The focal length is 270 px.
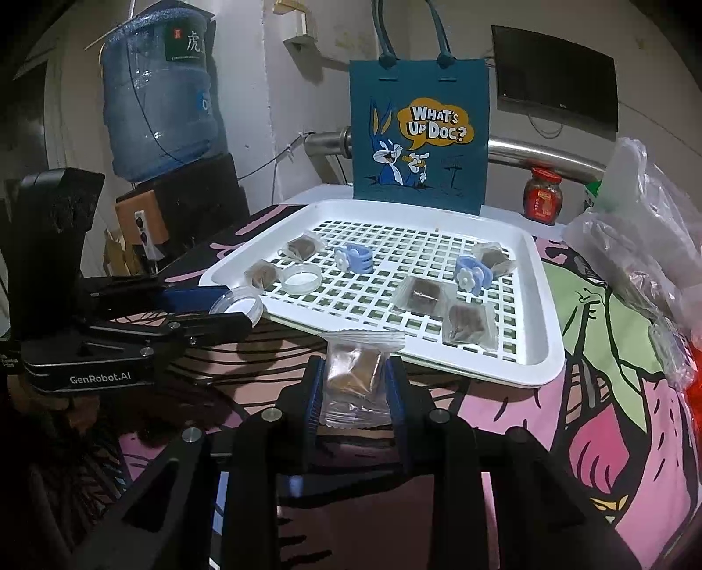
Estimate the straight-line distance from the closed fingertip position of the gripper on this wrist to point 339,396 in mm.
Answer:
22

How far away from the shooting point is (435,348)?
15.2 centimetres

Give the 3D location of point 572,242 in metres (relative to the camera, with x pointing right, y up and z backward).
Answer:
(0.335, 0.079, -0.305)

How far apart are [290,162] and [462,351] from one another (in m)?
0.59

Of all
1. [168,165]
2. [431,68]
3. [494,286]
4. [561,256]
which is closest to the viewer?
[494,286]

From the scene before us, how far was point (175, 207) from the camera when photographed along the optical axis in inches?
16.23

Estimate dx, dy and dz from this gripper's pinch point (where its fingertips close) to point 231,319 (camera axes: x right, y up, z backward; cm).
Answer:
(-7.2, 2.2, -1.6)

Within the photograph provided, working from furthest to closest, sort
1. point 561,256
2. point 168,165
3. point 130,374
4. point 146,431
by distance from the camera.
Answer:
point 168,165 → point 561,256 → point 146,431 → point 130,374

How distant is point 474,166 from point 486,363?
0.39m

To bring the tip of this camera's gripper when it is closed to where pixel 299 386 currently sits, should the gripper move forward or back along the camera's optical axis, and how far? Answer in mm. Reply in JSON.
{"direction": "back", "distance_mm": 35}

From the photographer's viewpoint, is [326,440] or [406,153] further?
[406,153]

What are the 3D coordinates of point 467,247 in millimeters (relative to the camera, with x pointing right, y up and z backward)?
(141, 58, -308)

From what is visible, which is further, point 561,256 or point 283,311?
point 561,256

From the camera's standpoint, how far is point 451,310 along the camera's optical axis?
190 millimetres

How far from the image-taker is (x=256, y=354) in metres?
0.21

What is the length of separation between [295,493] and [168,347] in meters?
0.10

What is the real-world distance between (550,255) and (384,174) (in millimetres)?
337

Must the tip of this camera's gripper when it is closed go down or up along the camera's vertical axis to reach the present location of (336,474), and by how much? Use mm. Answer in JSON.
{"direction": "down", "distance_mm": 65}

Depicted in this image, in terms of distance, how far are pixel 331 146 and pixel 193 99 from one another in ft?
1.13

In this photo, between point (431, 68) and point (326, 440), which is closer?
point (326, 440)

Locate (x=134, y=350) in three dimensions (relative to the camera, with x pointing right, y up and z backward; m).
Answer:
(-0.098, -0.025, -0.089)

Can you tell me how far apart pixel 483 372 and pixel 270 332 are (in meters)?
0.17

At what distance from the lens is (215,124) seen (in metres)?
0.45

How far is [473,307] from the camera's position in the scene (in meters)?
0.18

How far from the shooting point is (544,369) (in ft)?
0.42

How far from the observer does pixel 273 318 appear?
0.623 ft

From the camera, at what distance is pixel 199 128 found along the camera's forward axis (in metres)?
0.41
